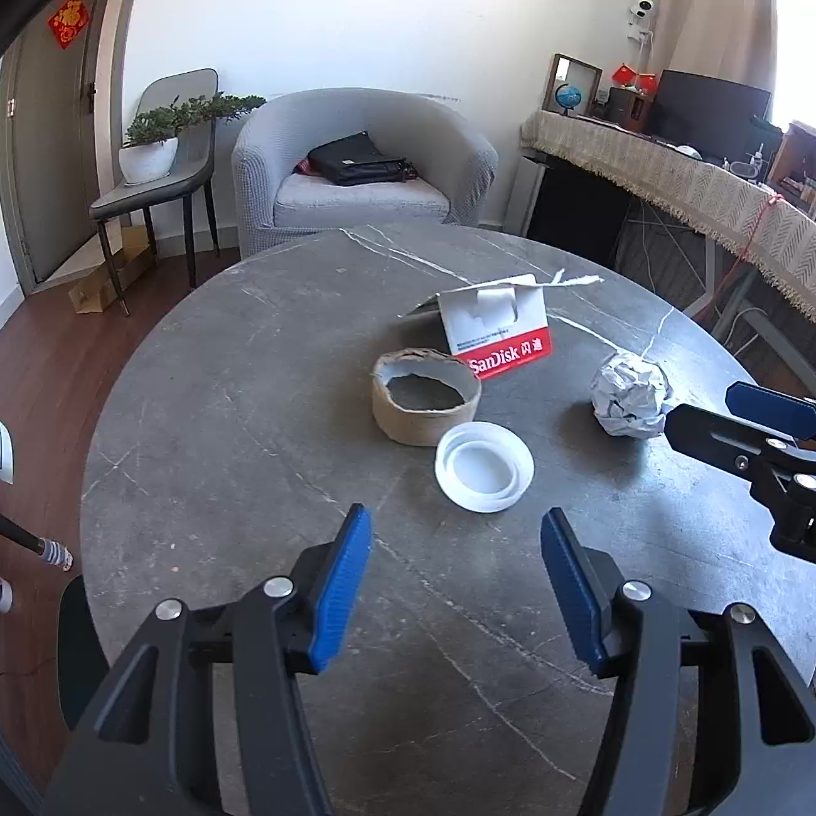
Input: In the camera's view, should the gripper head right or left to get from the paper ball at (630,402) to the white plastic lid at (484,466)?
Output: Left
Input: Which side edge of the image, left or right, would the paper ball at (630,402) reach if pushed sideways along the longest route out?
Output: Left
